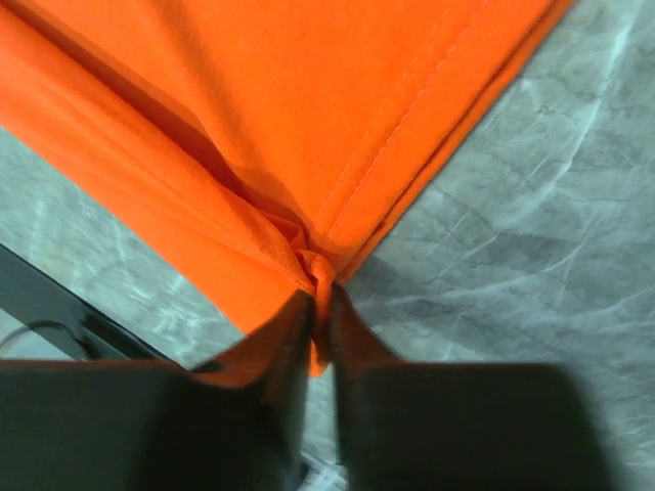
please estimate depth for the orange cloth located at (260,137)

The orange cloth located at (260,137) sits about 0.131 meters away.

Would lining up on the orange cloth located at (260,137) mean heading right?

No

